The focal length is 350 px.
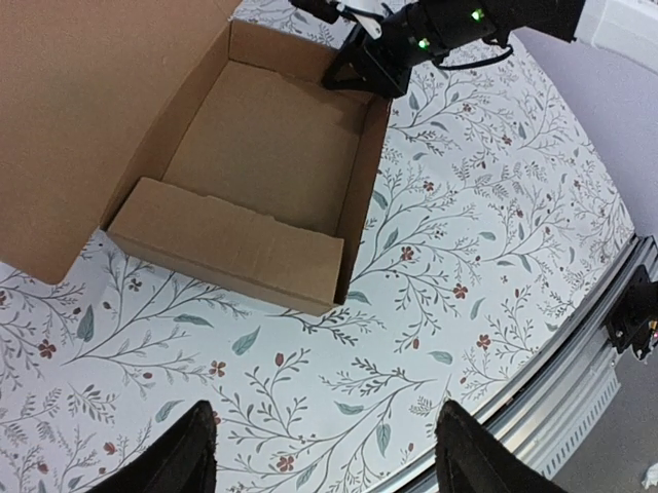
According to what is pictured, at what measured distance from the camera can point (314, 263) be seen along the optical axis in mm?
262

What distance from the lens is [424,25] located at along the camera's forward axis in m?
0.254

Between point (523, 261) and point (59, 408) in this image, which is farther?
point (523, 261)

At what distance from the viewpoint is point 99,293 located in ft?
0.875

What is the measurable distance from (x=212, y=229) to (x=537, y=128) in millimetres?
518

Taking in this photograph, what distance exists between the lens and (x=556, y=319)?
1.247 ft

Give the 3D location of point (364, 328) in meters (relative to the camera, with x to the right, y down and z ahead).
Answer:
(0.036, 0.080, 0.318)

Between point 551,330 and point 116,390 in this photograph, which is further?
point 551,330

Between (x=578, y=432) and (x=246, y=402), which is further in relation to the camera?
(x=578, y=432)

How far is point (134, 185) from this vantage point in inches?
9.77

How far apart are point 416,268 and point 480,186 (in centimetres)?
15.0

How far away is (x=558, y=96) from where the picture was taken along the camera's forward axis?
0.543 meters

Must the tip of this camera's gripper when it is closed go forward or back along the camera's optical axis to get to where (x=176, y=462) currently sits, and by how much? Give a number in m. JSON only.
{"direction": "back", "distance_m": 0.029}

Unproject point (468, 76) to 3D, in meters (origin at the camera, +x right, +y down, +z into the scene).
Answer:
(0.221, -0.256, 0.472)

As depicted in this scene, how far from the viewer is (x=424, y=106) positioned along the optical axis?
16.65 inches

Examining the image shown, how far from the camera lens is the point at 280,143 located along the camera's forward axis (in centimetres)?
35.1

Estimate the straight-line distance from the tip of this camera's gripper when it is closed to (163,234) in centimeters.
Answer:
19.4

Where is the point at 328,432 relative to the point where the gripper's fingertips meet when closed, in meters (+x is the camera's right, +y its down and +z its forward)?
(0.002, 0.118, 0.188)

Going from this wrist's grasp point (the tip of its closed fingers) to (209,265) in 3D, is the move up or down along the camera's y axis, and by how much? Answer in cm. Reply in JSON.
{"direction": "up", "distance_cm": 3.6}

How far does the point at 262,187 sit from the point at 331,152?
85mm

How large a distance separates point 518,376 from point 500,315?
0.255 ft

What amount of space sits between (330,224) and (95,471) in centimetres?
32.7

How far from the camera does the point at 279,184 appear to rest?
1.106ft

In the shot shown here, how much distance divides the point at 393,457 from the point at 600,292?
0.403 m

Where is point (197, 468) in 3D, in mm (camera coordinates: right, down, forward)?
(-34, 61, 77)
